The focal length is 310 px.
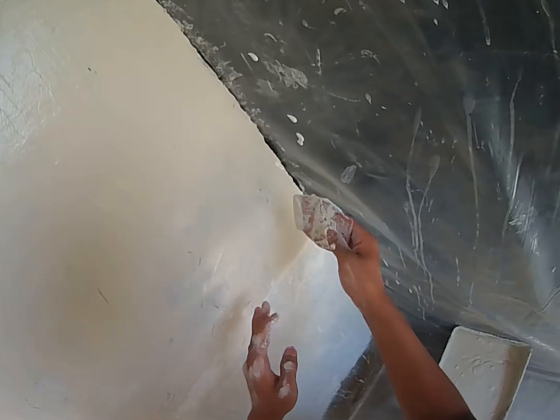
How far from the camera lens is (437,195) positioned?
395 millimetres

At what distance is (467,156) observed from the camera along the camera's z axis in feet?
0.99

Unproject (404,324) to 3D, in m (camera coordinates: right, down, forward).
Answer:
(0.166, 0.148, 0.370)

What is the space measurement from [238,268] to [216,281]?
4.3 centimetres

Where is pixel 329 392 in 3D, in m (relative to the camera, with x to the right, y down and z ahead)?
(0.172, 0.584, 0.882)

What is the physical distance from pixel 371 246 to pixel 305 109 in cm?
19.7

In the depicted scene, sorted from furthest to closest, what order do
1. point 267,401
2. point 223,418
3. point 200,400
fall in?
point 223,418
point 200,400
point 267,401

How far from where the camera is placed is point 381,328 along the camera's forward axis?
38.2cm

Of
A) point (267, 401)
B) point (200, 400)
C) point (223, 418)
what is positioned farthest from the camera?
point (223, 418)

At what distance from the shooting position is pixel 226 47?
0.35 meters

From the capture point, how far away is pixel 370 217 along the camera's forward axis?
0.53m

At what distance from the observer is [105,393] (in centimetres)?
35.4

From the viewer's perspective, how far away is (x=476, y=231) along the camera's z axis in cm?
40.2

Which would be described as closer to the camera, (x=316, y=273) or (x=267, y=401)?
(x=267, y=401)

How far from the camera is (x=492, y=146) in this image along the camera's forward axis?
26.6 cm

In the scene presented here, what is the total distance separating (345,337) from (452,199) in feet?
1.97

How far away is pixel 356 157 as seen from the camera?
16.56 inches

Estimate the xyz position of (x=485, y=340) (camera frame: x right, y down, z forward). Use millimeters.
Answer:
(637, 390, 741)

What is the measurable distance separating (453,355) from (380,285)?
0.63 m

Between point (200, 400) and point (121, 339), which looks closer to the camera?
point (121, 339)

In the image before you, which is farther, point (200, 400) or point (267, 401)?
point (200, 400)

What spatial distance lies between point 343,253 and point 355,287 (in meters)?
0.05

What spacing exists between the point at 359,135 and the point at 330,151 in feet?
0.21
